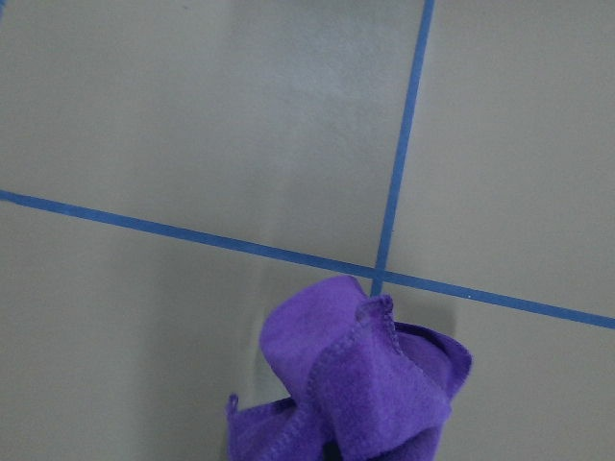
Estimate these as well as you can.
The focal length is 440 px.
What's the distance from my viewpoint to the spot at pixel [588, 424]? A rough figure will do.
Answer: Roughly 452 mm.
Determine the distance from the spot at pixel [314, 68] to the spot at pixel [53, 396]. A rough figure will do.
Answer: My estimate is 447 mm.
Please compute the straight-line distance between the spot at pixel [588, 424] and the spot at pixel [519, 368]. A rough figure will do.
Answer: I get 87 mm.
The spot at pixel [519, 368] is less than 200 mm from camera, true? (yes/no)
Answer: no
